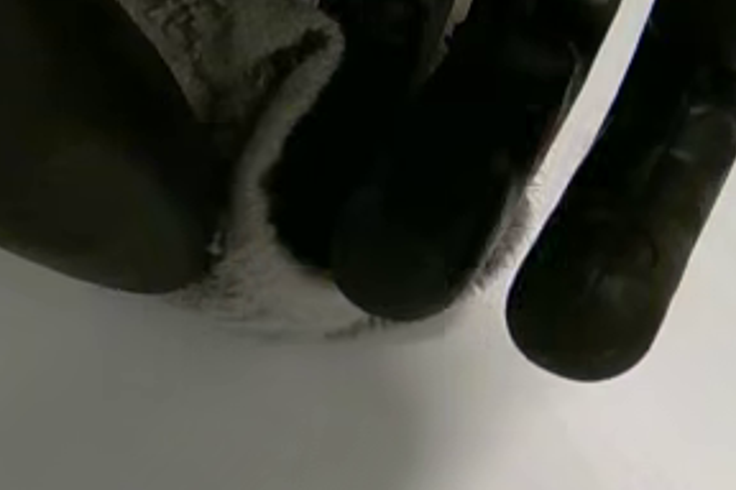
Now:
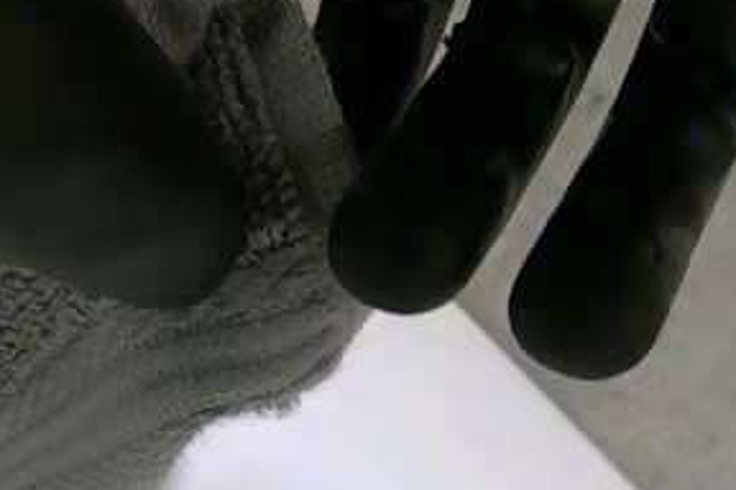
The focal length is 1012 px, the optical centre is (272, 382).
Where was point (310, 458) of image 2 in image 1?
out of view
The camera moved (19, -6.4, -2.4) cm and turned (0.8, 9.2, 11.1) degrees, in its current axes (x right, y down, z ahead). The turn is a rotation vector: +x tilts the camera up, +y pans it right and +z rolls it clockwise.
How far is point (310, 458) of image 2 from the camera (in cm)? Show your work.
Match in image 1: out of view, so can't triangulate
Estimated depth ≈ 47.6 cm
